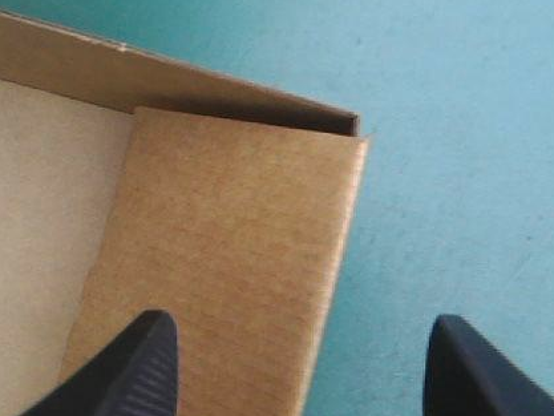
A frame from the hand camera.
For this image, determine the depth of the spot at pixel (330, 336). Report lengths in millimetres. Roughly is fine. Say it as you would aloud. two hundred seventy-seven millimetres
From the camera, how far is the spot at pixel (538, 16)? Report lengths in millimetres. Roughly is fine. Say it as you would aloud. two hundred seventy-three millimetres
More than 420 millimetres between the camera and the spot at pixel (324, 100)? nope
